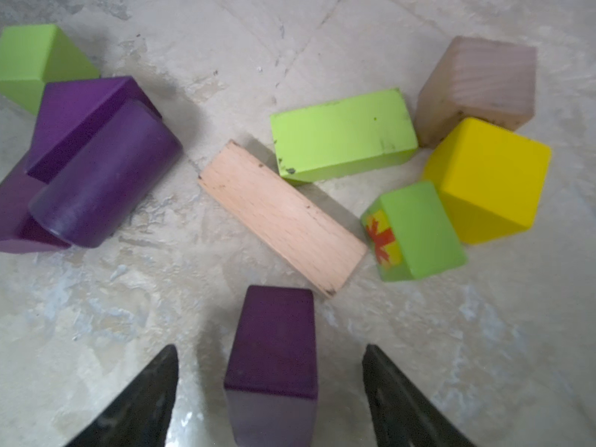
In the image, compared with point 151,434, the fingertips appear higher.
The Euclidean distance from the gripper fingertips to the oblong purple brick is 1.6 cm.
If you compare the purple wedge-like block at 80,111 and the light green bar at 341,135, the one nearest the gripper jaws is the light green bar.
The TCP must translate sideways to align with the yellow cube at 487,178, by 7.3 cm to the right.
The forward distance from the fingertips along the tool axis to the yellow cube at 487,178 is 2.0 cm.
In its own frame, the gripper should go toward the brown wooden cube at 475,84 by 7.6 cm to the right and 8.9 cm up.
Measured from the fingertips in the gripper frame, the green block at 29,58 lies 11.3 cm to the left, 9.9 cm up and 7.2 cm forward.
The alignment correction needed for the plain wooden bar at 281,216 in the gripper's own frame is 0.4 cm to the right and 4.3 cm up.
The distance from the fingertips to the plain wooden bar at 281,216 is 5.4 cm.
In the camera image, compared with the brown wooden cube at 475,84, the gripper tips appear lower.
